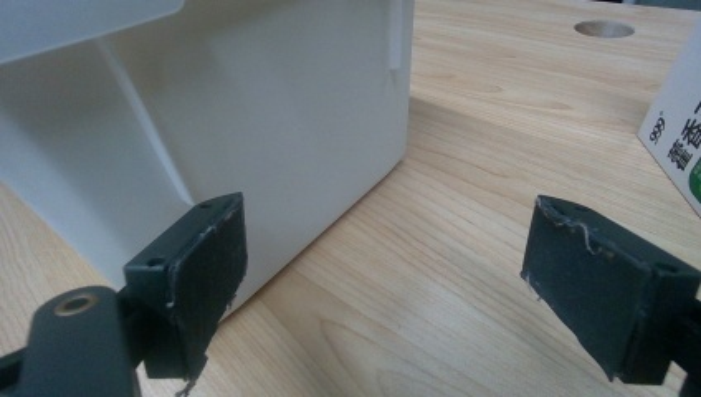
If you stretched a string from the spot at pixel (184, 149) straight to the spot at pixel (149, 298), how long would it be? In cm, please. 5.2 cm
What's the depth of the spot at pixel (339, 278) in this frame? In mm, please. 164 mm
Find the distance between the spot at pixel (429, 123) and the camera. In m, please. 0.250 m
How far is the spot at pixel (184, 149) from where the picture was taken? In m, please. 0.102 m
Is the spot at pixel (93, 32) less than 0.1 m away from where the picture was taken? yes
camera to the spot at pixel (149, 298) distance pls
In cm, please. 6.2 cm
